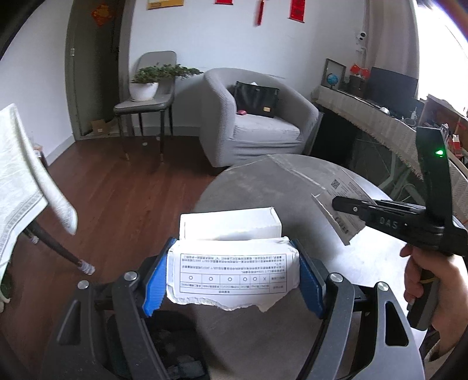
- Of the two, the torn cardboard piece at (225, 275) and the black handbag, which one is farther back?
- the black handbag
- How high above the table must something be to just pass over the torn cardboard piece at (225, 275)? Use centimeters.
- ~9.0cm
